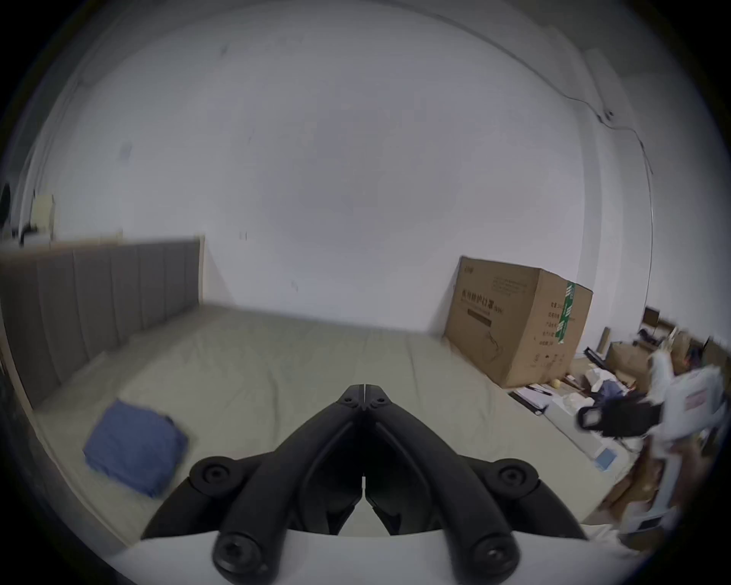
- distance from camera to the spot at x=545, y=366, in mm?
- Close to 722mm.
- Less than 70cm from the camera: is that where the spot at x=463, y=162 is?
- No
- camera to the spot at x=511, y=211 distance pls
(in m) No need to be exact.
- It's 1.17m away.
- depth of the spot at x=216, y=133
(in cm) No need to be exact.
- The camera is 86cm from the spot at x=216, y=133.
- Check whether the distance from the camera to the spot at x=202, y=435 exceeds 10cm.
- Yes
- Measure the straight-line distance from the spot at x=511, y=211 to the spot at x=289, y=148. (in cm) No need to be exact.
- Around 143cm, point to point.
